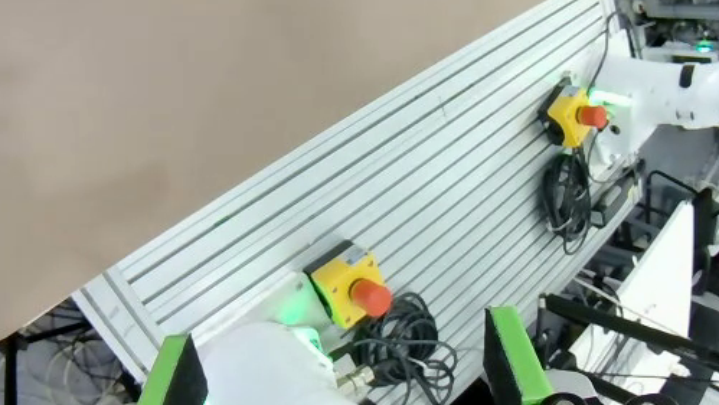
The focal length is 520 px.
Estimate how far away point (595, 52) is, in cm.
90.9
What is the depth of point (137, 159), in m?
0.379
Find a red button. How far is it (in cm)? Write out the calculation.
Position in the image: (372, 296)
Opposite edges: (353, 282), (388, 308)
Size in pixels = √((388 − 353)² + (308 − 282)²) = 44 px
Actual size ≈ 5.1 cm
Distance from the camera = focal length × actual size / size in pixels = 520 × 5.1 / 44 = 60.3 cm
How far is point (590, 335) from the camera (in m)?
0.922
